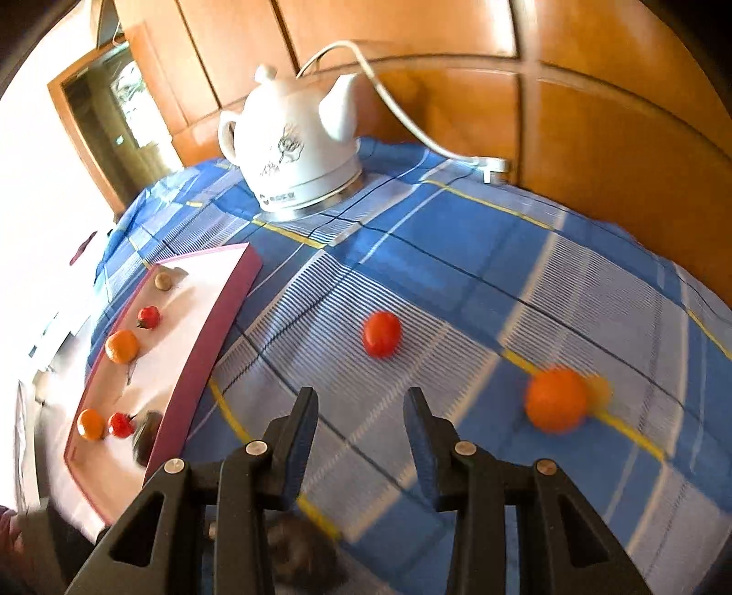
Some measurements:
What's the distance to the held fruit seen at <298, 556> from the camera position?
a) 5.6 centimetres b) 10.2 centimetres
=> b)
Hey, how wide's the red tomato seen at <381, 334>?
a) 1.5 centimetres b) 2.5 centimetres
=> b)
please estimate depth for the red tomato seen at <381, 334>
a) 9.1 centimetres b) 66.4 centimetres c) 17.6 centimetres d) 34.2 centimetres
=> c)
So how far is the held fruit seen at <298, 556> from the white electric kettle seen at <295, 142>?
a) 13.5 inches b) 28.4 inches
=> a)
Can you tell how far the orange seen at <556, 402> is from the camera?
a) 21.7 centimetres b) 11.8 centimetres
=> b)
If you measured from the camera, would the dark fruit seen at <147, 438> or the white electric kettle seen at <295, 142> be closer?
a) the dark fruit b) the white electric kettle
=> a)
